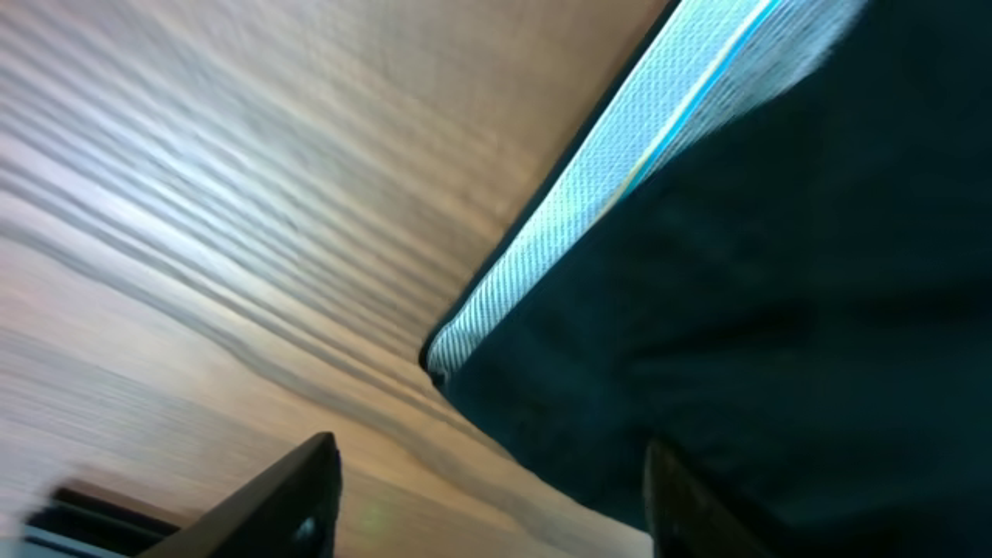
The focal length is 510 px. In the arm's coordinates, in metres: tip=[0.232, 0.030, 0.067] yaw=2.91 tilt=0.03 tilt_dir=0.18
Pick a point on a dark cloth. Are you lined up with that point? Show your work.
Dark cloth: pixel (755, 324)
Going straight down, the gripper lands at: (501, 273)
Gap right in the image ~ 0.089 m
Gap up in the image ~ -0.018 m
Image right, in the arm's axes = (cos(yaw), sin(yaw)) = (cos(2.91), sin(2.91)) = (-0.973, 0.230)
Image up, in the arm's axes = (-sin(yaw), cos(yaw)) = (-0.230, -0.973)
Move = gap right * image right + gap up * image up = 0.089 * (-0.973, 0.230) + (-0.018) * (-0.230, -0.973) = (-0.082, 0.038) m
New position = tip + move = (0.232, 0.030) + (-0.082, 0.038) = (0.150, 0.068) m
Length of the move = sqrt((-0.082)**2 + 0.038**2) = 0.090 m
Lined up (within 0.02 m)? 0.090 >= 0.02, so no
